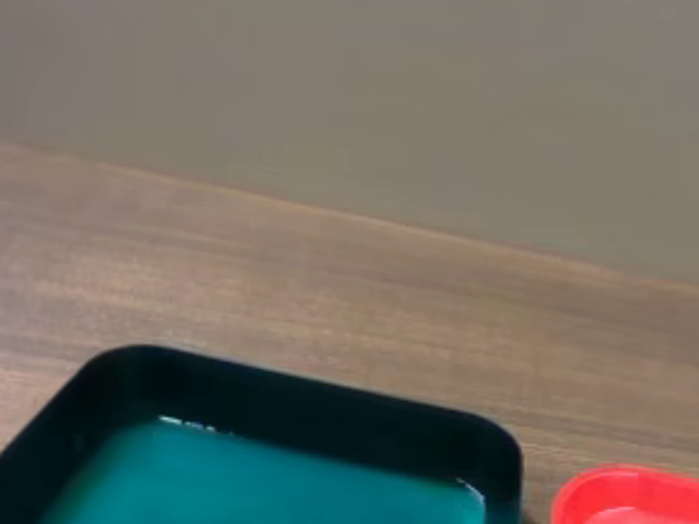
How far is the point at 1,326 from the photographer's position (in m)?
0.439

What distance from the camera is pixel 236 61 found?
0.596 metres

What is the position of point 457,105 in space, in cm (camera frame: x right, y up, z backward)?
(8.0, 11.3, -58.1)

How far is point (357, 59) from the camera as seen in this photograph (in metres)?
0.579

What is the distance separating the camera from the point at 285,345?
1.487ft

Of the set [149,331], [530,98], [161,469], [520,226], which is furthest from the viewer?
[520,226]

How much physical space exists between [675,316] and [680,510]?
0.228m

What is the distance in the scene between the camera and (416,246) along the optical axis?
1.946ft

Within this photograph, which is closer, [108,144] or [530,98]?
[530,98]

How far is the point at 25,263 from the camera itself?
498 millimetres

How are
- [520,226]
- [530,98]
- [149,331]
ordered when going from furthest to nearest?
[520,226] → [530,98] → [149,331]

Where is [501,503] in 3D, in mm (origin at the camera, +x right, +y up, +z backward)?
(65, -104, -328)

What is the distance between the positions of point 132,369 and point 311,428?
3.19 inches

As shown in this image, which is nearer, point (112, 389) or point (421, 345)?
point (112, 389)

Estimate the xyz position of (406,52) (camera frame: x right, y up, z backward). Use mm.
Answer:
(43, 147, -571)

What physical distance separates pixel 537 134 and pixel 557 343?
0.169 metres

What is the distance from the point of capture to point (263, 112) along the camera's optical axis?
60.9 cm

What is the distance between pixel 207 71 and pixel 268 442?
1.078ft

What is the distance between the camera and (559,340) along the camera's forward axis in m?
0.494

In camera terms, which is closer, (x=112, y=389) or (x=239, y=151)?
(x=112, y=389)

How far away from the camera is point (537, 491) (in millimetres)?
363

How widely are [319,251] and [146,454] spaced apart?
238 millimetres

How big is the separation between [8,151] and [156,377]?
1.139 ft
